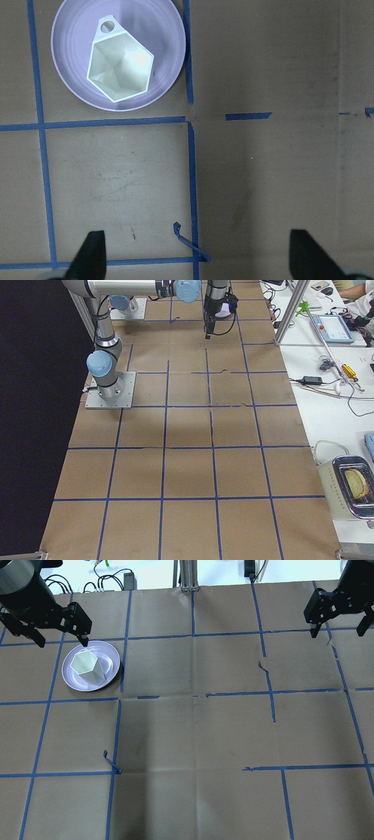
if the hand moves 80 cm straight ahead, does it still fall short of the plate at (73, 20)
Yes or no?
Answer: No
Looking at the wrist feed, should the fingers be moved up or down to point at the plate at (73, 20)?
Answer: up
Need to know: does aligning with the plate at (73, 20) require a leftward move of the jaws? Yes or no?
Answer: Yes
